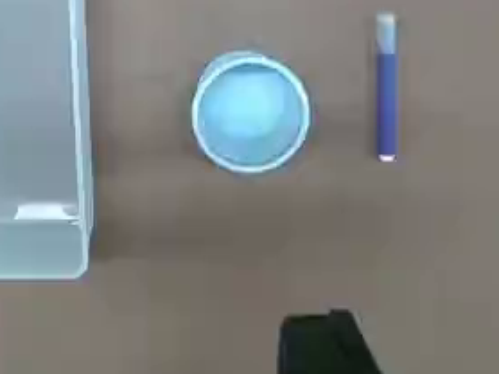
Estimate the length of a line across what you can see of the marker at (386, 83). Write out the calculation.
Real span: about 13.2 cm
Endpoints: (385, 13), (388, 160)
Span in pixels = sqrt((388 - 385)^2 + (160 - 13)^2) = 147 px
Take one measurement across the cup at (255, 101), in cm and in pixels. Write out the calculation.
Real span: about 9.6 cm
Endpoints: (232, 171), (269, 59)
Span in pixels = sqrt((269 - 232)^2 + (171 - 59)^2) = 118 px
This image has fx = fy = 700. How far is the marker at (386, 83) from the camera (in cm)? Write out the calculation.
Distance = focal length * real span / span in pixels = 700 * 13.2 / 147 = 62.9 cm
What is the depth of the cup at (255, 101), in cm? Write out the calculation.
Distance = focal length * real span / span in pixels = 700 * 9.6 / 118 = 56.9 cm
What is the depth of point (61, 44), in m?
0.625
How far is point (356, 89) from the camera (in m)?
0.630
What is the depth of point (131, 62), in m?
0.628
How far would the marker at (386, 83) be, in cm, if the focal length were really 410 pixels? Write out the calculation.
Distance = focal length * real span / span in pixels = 410 * 13.2 / 147 = 36.8 cm
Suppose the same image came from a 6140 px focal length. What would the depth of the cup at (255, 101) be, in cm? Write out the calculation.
Distance = focal length * real span / span in pixels = 6140 * 9.6 / 118 = 499.5 cm
